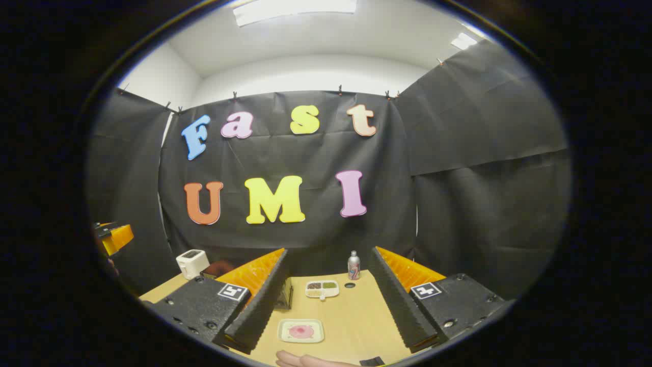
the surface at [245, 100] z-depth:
916 mm
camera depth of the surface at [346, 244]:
916 mm
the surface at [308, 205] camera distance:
915 mm
